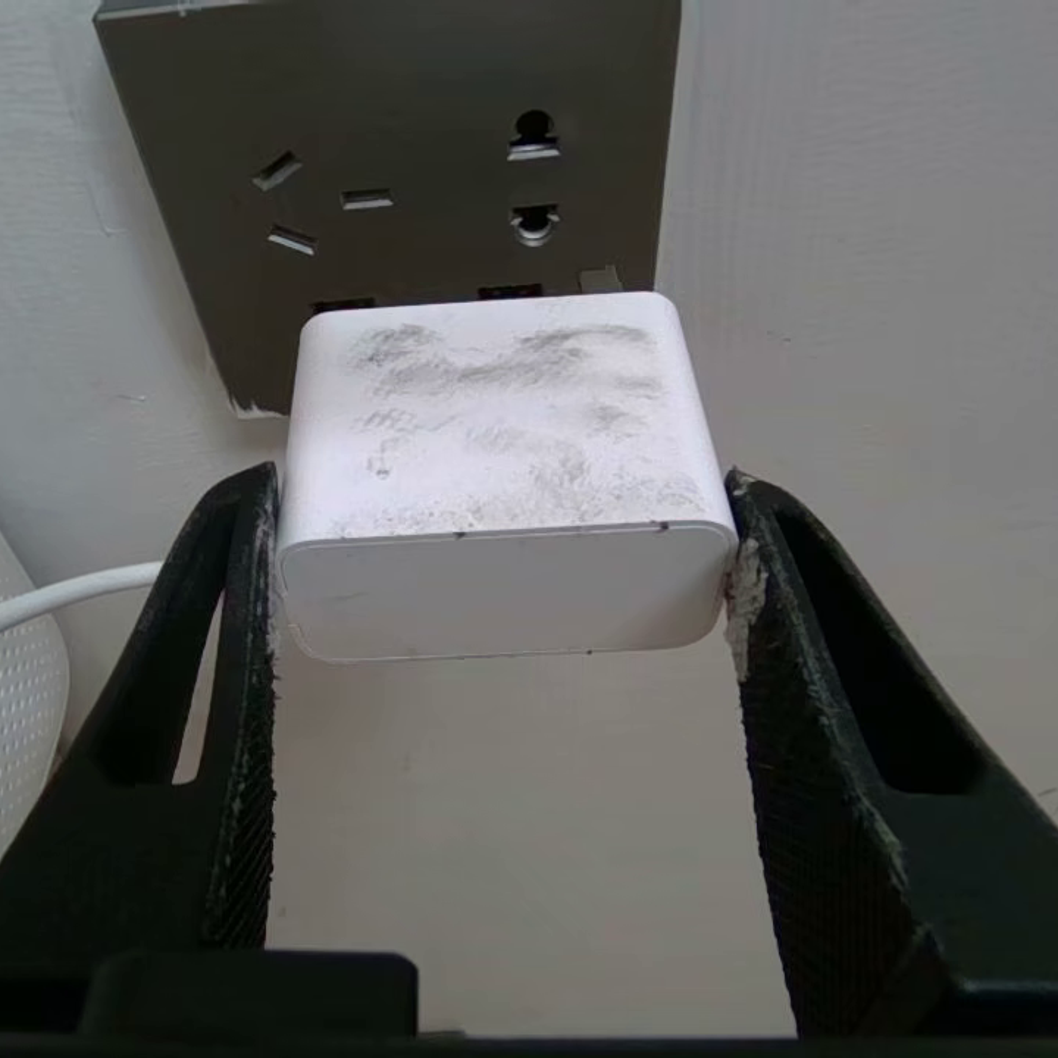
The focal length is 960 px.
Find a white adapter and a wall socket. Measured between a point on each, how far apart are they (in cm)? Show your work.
White adapter: pixel (506, 512), depth ~ 12.2 cm
Wall socket: pixel (400, 149), depth ~ 14.2 cm
Offset across the image ~ 5.6 cm
Depth offset = 14.2 - 12.2 = 2.0 cm
Total distance = sqrt(offset across the image**2 + depth offset**2) = sqrt(5.6**2 + 2.0**2) = 5.9 cm
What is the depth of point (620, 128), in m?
0.141
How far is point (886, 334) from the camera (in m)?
0.179
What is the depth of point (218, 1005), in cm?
6.1
